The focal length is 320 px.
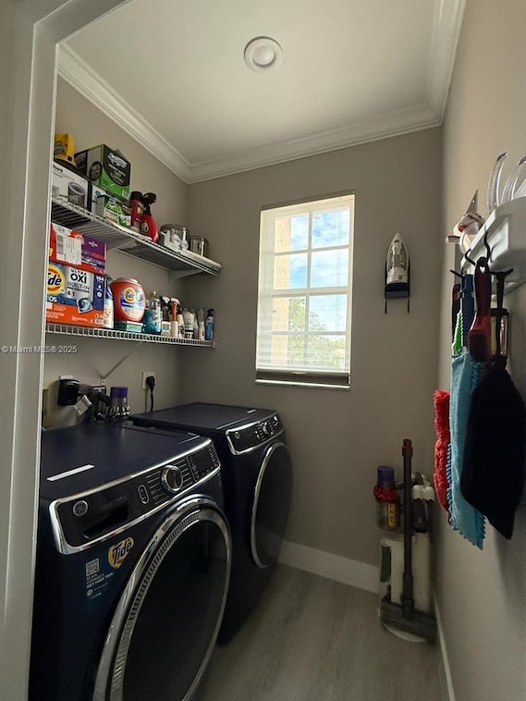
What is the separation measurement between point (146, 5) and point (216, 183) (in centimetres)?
103

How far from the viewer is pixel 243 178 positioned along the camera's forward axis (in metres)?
2.18

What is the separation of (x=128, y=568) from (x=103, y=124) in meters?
2.03

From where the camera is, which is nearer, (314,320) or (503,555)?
(503,555)

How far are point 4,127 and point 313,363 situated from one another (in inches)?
68.4

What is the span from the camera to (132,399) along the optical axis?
1874 millimetres

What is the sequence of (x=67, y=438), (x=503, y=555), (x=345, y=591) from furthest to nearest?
(x=345, y=591), (x=67, y=438), (x=503, y=555)

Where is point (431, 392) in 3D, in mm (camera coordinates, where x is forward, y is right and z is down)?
(1711, 868, 219)

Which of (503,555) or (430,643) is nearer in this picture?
(503,555)

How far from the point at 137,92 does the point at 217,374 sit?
1.62 m

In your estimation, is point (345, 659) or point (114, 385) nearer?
point (345, 659)

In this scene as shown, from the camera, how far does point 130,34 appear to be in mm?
1354

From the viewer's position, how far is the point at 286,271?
6.99 feet

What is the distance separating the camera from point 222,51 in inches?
56.4

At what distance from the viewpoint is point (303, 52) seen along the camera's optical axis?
4.71 feet

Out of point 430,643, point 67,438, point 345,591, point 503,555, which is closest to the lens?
point 503,555

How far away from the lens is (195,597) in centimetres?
99

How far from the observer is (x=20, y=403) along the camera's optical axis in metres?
0.52

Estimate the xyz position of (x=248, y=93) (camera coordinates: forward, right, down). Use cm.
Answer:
(167, -8, -132)

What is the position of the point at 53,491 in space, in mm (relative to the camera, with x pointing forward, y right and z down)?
(721, -477, 320)

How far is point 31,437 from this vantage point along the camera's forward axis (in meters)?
0.55

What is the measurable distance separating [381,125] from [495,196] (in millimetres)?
1493

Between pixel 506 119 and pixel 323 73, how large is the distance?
117 cm
